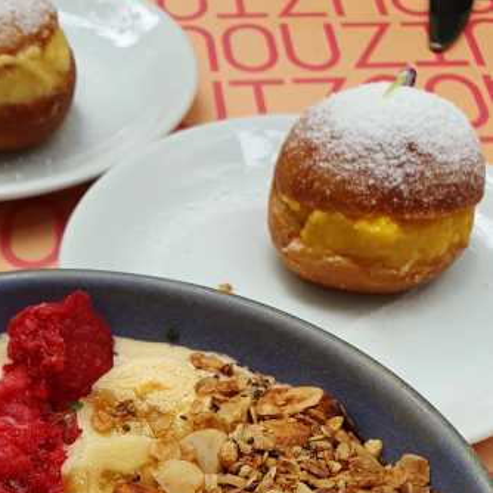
Planning a pinch grasp: is the powdered sugar donut at pixel x=375, y=189 narrower than the 5 in finger gap? -> Yep.
distance camera the yellow cream filling at pixel x=383, y=235 -> 16.7 in.
What is the depth value of the powdered sugar donut at pixel x=375, y=189? -> 16.5 in.
From the yellow cream filling at pixel x=383, y=235, how far is the powdered sugar donut at pixel x=375, y=189? -> 0.5 in.
